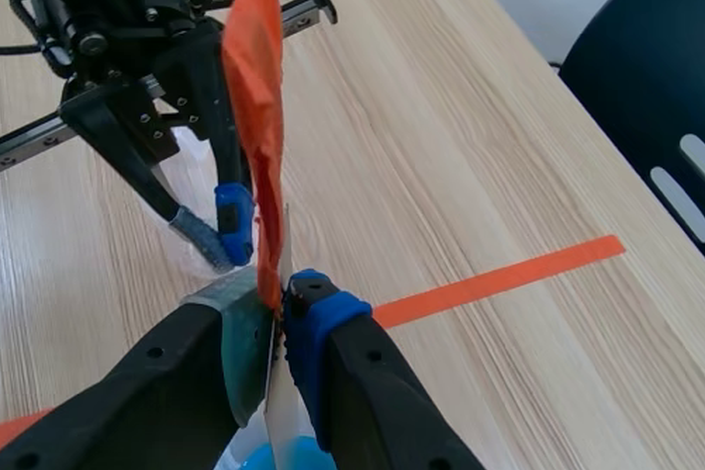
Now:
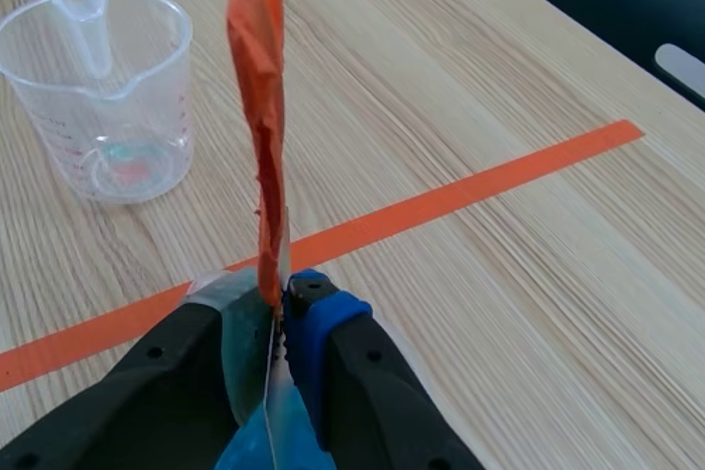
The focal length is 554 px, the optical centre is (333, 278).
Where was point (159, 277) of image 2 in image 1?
hidden
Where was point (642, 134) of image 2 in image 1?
[623, 250]
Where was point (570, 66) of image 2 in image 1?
[580, 175]
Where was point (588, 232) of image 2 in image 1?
[553, 338]
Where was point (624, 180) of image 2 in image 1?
[595, 293]
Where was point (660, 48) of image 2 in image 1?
[684, 138]
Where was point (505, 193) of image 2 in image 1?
[497, 296]
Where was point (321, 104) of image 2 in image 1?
[366, 197]
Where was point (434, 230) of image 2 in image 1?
[434, 322]
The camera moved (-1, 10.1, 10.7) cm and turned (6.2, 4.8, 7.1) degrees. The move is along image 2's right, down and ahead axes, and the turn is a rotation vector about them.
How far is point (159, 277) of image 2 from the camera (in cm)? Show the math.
Match in image 1: hidden, so can't triangulate
Estimated depth ~ 28.8 cm
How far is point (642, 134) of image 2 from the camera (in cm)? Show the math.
Match in image 1: (623, 250)
Lens distortion: small
Corrected for the turn = (623, 250) rotated by (-6.2, -4.8, -7.1) degrees = (564, 278)
Parallax in y = 278 - 134 = 144 px
Pixels from centre = 278 - 278 = 0 px
Depth = (focal length * move down - pixels from centre * move ahead) / parallax = (554 * 10.1 - 0 * 10.7) / 144 = (5595.4 - 0) / 144 = 5595.4 / 144 = 38.9 cm
